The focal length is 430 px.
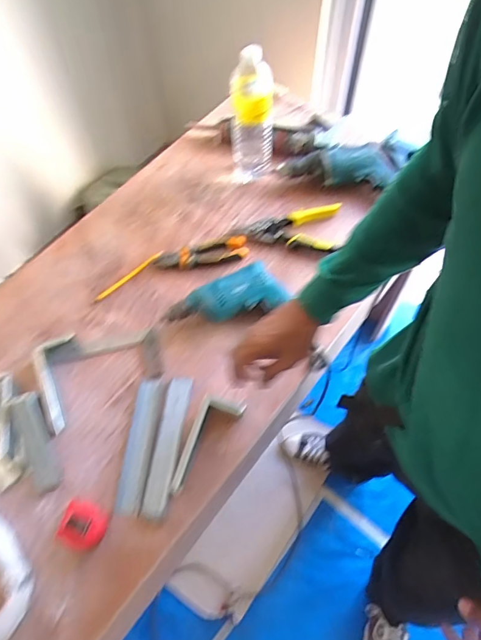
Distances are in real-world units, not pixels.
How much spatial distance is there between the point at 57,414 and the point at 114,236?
38.8cm

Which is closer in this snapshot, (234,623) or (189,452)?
(189,452)

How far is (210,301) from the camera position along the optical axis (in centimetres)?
76.9

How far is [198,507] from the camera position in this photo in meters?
0.652

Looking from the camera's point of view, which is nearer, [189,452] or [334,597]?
[189,452]

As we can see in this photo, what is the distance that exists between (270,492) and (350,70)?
1.270 meters

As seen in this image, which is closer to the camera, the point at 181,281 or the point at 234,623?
the point at 181,281

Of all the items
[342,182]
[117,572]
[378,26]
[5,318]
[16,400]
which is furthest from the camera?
[378,26]

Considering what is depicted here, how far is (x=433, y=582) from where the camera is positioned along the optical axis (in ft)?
2.135

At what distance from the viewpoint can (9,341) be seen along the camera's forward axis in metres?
0.810

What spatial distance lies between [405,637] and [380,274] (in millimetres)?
1066

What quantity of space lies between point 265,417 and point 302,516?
27.92 inches

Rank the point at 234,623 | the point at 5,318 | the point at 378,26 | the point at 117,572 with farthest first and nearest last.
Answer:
the point at 378,26 > the point at 234,623 > the point at 5,318 > the point at 117,572

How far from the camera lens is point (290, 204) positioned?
931 mm

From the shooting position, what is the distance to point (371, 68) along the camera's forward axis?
1.316 meters

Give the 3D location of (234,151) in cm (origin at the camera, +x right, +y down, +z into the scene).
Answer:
(-1.3, -35.8, 96.0)

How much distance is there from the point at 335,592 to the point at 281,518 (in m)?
0.244

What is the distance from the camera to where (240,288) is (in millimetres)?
782

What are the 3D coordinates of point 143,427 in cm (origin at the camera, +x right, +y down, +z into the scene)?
(-16.5, 18.5, 72.3)

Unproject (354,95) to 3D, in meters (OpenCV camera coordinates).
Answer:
(0.339, -0.663, 1.354)

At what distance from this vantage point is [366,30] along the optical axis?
123.8 cm

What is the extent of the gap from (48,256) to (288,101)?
2.179ft

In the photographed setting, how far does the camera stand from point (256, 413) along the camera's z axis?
28.04 inches
